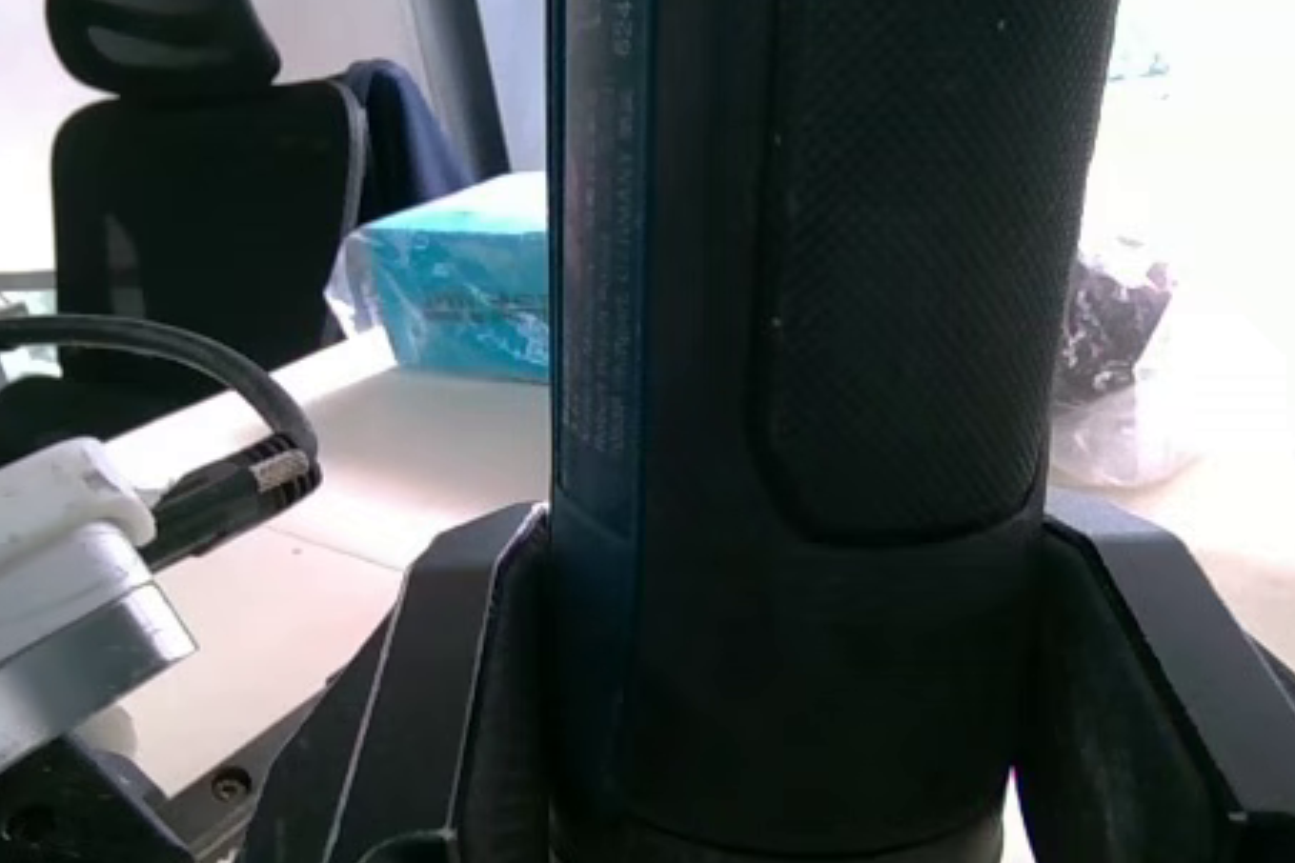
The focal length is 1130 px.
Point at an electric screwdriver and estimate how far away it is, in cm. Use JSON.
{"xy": [833, 24], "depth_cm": 6.0}
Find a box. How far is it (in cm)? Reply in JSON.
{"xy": [453, 270], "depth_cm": 65.5}
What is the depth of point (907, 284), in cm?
6.6
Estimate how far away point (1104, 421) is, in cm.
43.3
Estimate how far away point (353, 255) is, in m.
0.705
